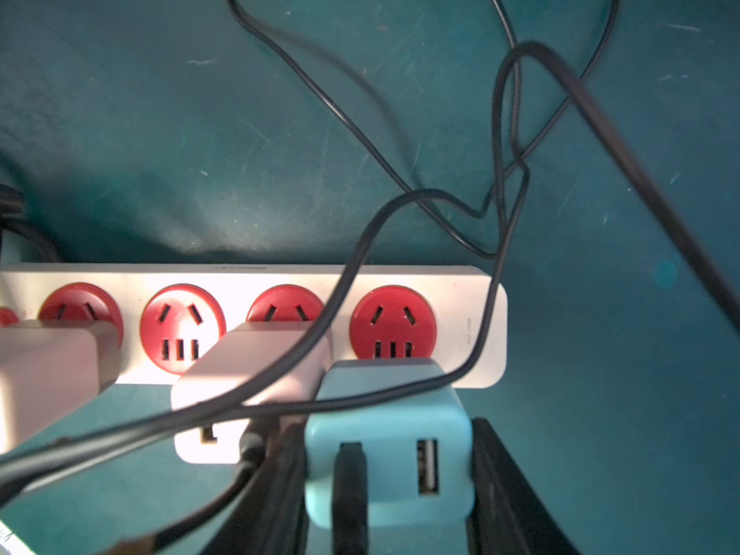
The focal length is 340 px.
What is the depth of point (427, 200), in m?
0.173
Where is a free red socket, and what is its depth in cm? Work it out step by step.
Position in the image: (394, 321)
Opposite edges: (350, 323), (435, 321)
Size in pixels = √((435 - 350)² + (323 - 321)²) = 85 px
Real size ≈ 3.6 cm
Distance from the camera = focal length · real size / size in pixels = 340 · 3.6 / 85 = 14.4 cm
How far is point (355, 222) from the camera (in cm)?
17.5
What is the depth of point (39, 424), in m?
0.109
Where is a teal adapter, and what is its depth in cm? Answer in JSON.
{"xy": [414, 435], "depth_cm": 7.9}
